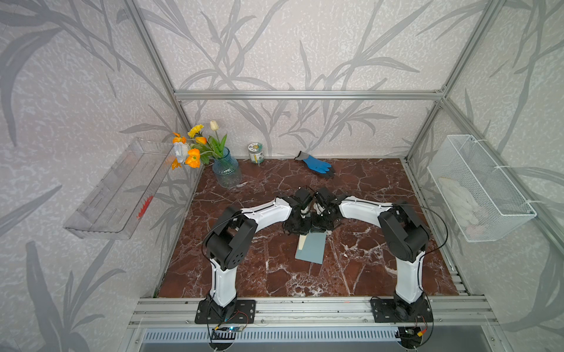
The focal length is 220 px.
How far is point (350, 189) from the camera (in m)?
1.094
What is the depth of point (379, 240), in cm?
92.9
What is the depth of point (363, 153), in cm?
126.2
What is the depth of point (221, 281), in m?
0.562
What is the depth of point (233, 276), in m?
0.597
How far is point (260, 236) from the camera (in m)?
0.937
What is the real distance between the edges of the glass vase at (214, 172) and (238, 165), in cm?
11.7
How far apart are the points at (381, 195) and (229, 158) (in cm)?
75.4
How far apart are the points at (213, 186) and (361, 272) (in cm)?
79.7
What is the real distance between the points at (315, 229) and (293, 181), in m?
0.337
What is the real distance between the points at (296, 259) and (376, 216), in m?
0.435
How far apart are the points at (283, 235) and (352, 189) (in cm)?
42.0
